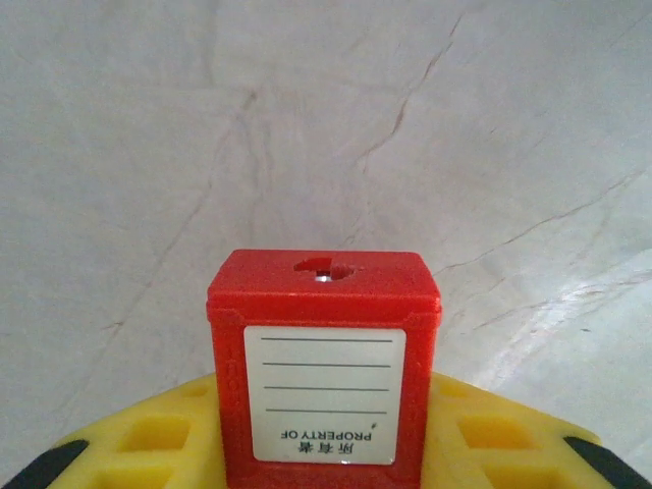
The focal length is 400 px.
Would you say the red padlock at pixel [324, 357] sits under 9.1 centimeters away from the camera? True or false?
True.
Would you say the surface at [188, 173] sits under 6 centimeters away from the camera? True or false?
False.
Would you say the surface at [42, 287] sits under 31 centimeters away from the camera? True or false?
True.
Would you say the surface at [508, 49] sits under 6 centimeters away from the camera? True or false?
False.
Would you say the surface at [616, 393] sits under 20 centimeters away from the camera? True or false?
True.
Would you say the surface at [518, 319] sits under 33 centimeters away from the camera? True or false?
True.
